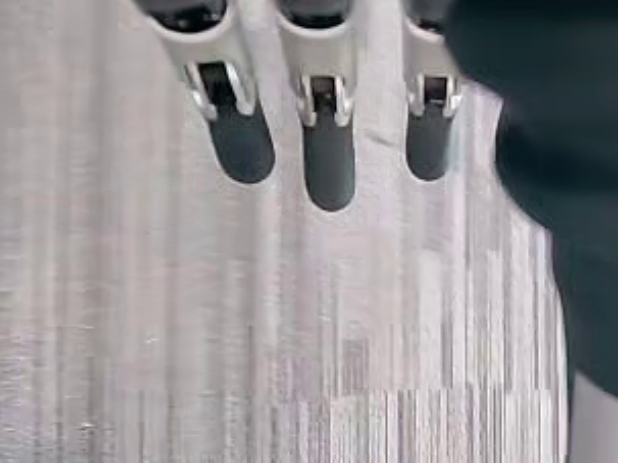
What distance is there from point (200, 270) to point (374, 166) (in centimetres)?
22.9

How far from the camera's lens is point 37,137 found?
0.593 m

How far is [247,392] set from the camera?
0.644m

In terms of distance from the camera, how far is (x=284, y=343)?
0.664 metres

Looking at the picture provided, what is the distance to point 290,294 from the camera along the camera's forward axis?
671 mm

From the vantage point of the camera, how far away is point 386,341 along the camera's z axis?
71.8cm

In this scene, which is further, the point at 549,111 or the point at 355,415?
the point at 355,415

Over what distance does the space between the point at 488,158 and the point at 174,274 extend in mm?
422

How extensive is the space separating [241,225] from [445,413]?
34.5 centimetres

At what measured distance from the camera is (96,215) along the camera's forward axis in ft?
1.983

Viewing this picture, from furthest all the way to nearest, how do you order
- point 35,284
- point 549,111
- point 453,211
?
point 453,211
point 35,284
point 549,111

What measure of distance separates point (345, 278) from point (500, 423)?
310 millimetres

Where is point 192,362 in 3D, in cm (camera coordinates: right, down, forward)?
(-11.1, 12.8, 62.5)

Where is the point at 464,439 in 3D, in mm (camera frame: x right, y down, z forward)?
(197, 269, 759)

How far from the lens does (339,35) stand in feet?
0.475

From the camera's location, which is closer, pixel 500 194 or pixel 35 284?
pixel 35 284

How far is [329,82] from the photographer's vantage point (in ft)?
0.519

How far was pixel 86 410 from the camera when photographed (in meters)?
0.585

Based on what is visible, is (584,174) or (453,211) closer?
(584,174)

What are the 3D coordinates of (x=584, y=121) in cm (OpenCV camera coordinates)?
(2.4, -1.0, 5.2)

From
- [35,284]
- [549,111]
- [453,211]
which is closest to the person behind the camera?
[549,111]

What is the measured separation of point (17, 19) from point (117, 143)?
0.385ft

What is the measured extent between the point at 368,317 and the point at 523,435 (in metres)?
0.306
